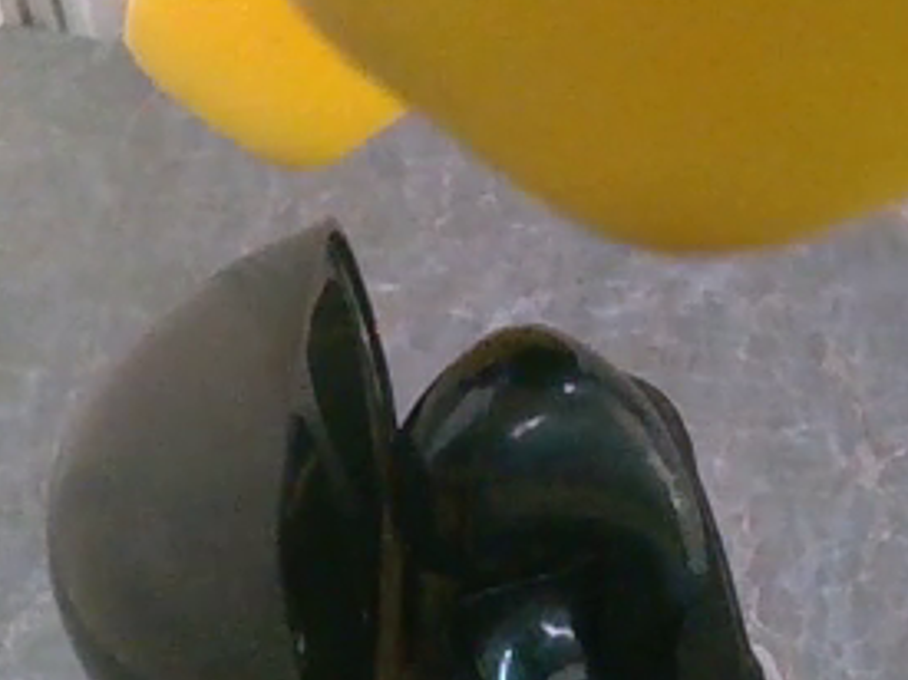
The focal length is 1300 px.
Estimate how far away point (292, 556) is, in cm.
6.2
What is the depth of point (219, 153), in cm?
69.9
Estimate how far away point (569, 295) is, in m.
0.61
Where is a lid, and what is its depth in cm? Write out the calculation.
Position in the image: (222, 473)
Endpoints: (50, 526), (384, 530)
Apparent size = √((384 - 50)² + (530 - 526)²) = 334 px
Physical size ≈ 1.8 cm
Depth = focal length · physical size / apparent size = 1300 · 1.8 / 334 = 7.0 cm
